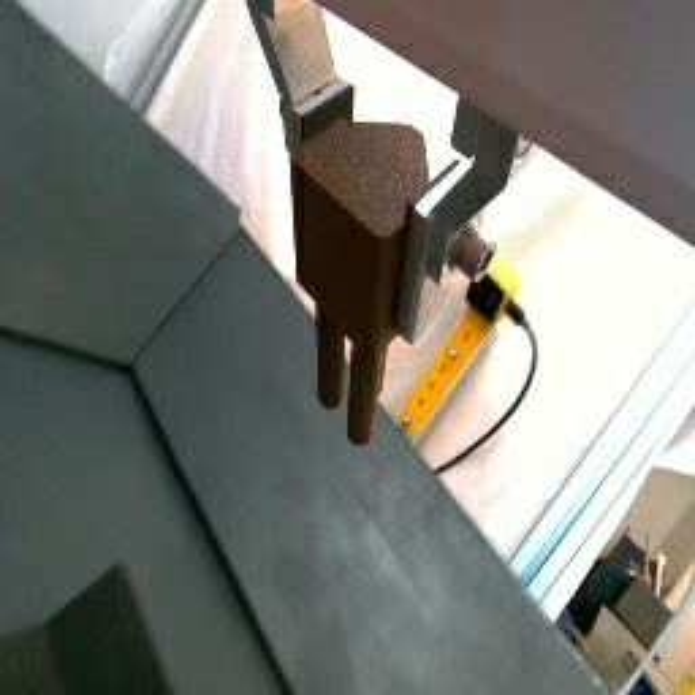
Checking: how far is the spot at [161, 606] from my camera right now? Roughly 0.286m from the viewpoint.
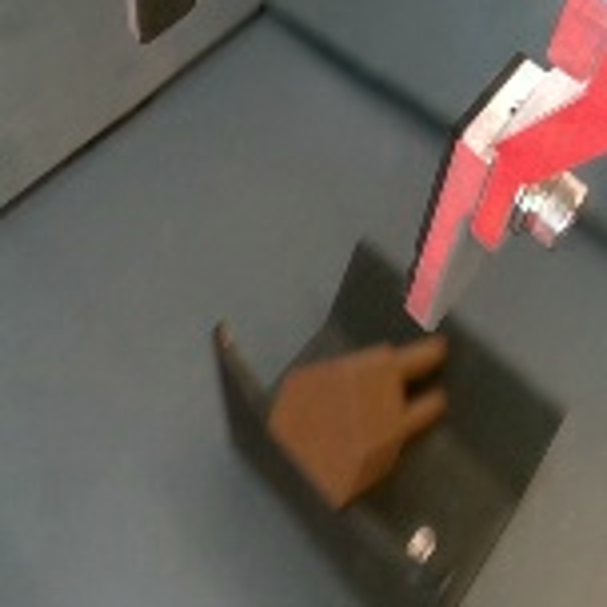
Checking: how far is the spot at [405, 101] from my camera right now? Roughly 0.453m from the viewpoint.
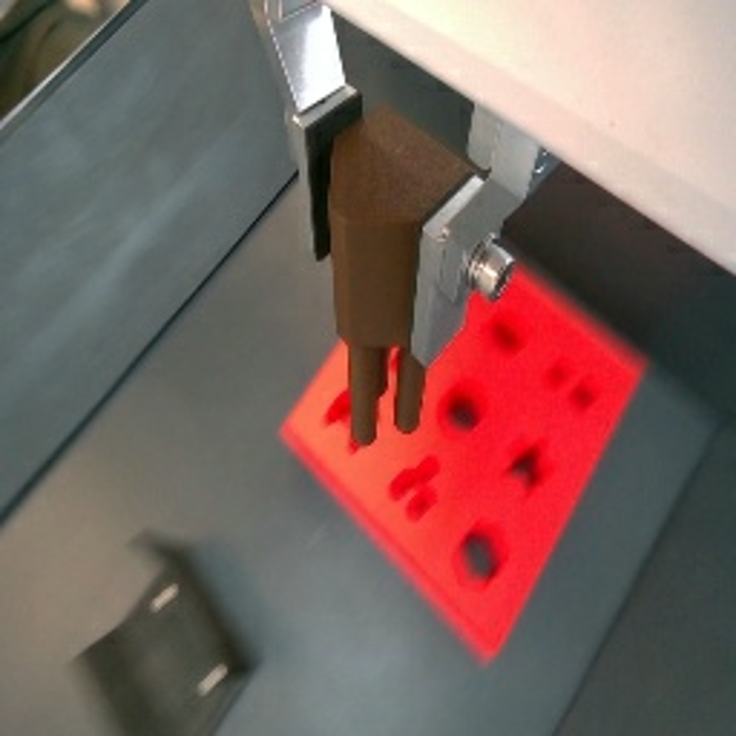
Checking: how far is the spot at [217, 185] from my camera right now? Roughly 0.532m from the viewpoint.
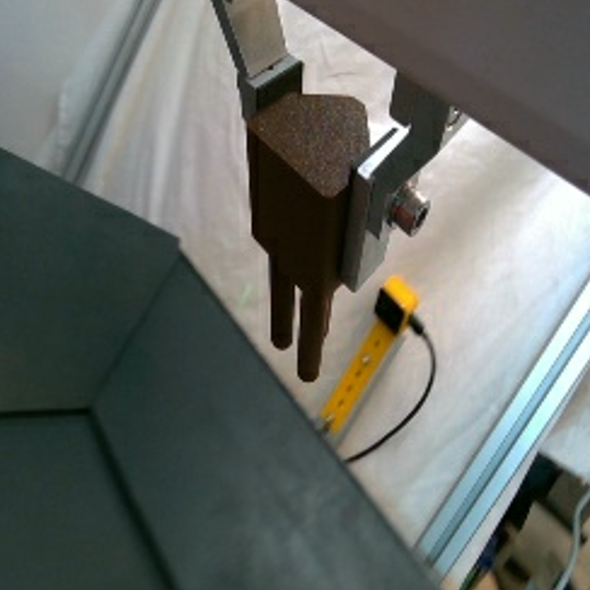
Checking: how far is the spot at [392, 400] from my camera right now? Roughly 0.538m from the viewpoint.
